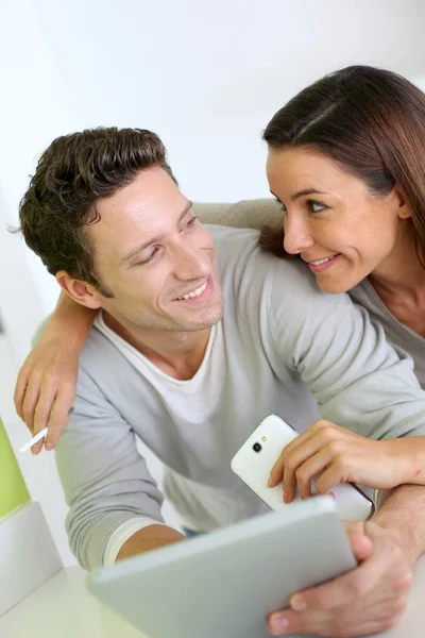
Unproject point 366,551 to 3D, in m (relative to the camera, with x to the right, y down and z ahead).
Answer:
(0.16, 0.24, 0.76)

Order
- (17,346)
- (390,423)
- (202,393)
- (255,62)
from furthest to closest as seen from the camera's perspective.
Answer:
(255,62) → (17,346) → (202,393) → (390,423)

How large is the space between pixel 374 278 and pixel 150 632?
842 mm

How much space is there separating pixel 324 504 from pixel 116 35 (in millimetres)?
2629

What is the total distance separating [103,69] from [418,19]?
1.21m

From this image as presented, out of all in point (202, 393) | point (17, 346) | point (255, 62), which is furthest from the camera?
point (255, 62)

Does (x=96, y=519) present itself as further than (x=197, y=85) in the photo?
No

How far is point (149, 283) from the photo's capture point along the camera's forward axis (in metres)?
1.24

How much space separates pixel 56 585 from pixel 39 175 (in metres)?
0.70

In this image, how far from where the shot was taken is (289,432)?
1054 millimetres

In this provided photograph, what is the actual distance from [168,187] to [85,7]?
1922 millimetres

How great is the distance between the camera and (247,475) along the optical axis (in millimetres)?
1051

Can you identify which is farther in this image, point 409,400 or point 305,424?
point 305,424

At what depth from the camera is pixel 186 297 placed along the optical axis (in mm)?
1246

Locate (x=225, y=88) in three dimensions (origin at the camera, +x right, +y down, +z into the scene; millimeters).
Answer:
(52, -898, 2906)

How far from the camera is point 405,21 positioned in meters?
2.59

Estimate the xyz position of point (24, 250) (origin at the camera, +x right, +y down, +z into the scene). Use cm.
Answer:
(-59, -21, 233)

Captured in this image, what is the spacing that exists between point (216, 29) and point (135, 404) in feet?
6.15

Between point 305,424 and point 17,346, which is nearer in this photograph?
point 305,424

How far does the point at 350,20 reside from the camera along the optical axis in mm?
2650

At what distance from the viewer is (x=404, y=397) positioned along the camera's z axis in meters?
1.10

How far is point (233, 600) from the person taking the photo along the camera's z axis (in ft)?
2.40

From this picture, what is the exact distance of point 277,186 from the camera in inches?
48.9
